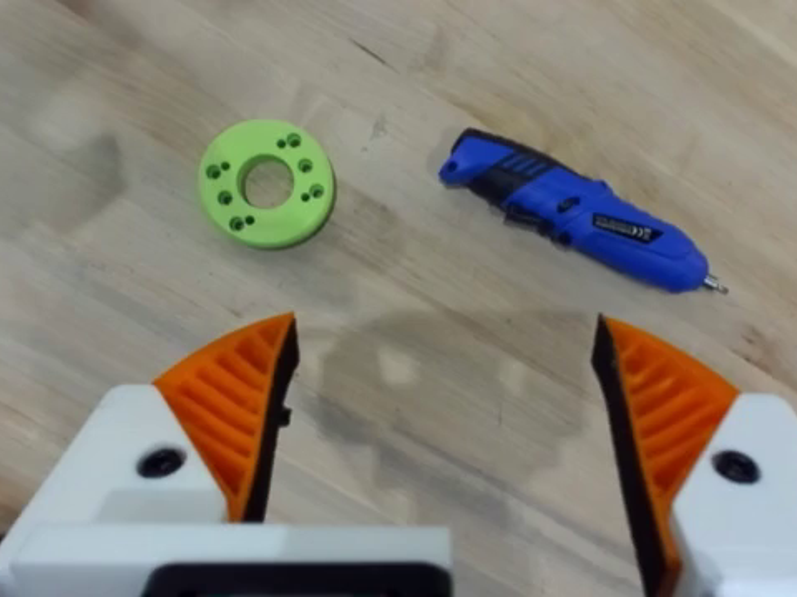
A ruler laid along the blue screwdriver at 583,211 would read about 21 centimetres.
The width of the blue screwdriver at 583,211 is 5 centimetres.
In this image, the depth of the blue screwdriver at 583,211 is roughly 41 centimetres.
